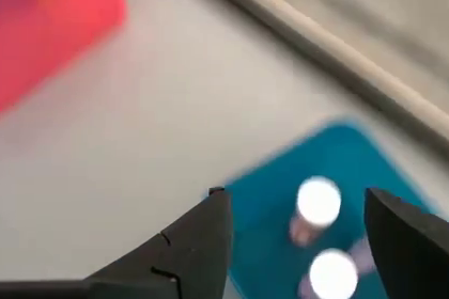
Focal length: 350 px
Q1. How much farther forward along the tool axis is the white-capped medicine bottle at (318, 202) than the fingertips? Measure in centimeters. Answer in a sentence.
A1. Moving straight along its axis, the tool tip reaches the level of the white-capped medicine bottle at (318, 202) after 8.0 centimeters.

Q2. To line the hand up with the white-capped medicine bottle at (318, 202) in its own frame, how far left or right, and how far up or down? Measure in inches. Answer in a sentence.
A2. Aligning the claw with the white-capped medicine bottle at (318, 202) in the gripper's own frame takes 0.6 inches right and 1.8 inches down.

